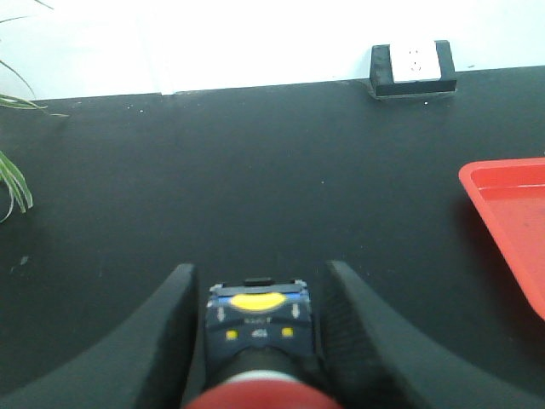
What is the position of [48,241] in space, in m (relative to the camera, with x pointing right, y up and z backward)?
(-0.287, -0.076, -0.568)

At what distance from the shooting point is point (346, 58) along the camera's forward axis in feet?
2.835

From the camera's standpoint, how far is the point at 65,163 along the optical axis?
0.726 m

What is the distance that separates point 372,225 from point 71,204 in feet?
1.431

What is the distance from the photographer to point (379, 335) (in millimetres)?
81

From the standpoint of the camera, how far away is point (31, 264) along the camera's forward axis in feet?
1.762

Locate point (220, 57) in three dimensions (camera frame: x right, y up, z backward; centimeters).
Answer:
(-8.6, 26.4, -87.4)

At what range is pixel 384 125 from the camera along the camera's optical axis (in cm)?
72.8

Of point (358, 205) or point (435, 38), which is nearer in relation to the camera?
point (358, 205)

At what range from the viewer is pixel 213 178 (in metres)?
0.649

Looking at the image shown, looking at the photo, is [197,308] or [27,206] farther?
[27,206]

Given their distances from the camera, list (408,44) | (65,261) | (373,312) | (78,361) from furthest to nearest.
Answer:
1. (408,44)
2. (65,261)
3. (373,312)
4. (78,361)

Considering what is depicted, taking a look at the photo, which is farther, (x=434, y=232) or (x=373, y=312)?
(x=434, y=232)

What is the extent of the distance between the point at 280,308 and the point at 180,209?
1.655 feet

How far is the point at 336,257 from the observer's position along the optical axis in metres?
0.496

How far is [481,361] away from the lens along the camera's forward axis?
381 mm

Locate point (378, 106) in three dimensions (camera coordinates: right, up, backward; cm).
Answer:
(21.6, 14.7, -78.4)

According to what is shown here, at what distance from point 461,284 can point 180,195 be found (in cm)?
38.3

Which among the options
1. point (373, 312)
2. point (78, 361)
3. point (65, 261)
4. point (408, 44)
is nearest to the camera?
point (78, 361)

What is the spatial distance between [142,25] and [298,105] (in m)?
0.348

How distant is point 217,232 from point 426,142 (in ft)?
1.202

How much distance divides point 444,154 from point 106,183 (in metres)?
0.523

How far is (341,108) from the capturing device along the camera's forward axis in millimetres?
791
